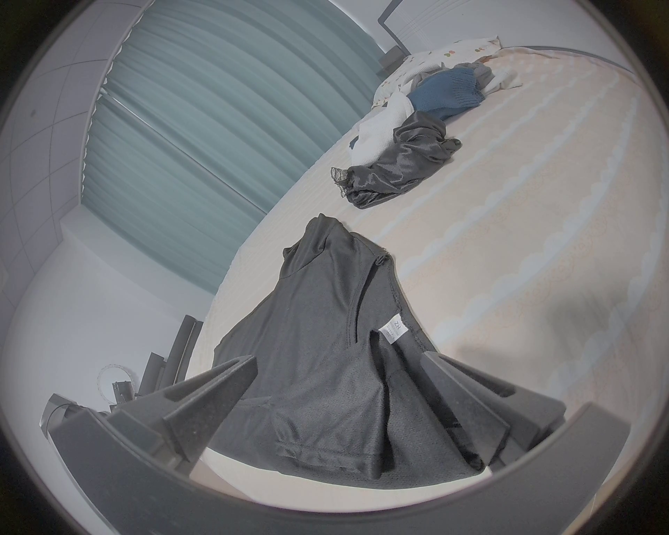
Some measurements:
**Going by depth from the camera, is the point at <414, 225> the nearer one relative to the point at <492, 292>? True or false?**
False.

**Going by depth from the camera, is the point at <382, 418> the nearer one relative to the point at <204, 261>? True or false?**
True.

**Going by depth from the camera, is the point at <180, 327> the nearer one relative to the point at <453, 346>? True or false?**
False.

**Estimate the distance from the camera to the point at <374, 403>. Tell me briefly.**
12.3 cm.

**Distance, the point at <414, 225> to the point at <180, 327>? Tell me briefly.**
It's about 270.8 cm.

**How much distance lies between the point at <492, 292> and the point at <204, 261>, point to point? Tell me briefly.**
About 255.7 cm.

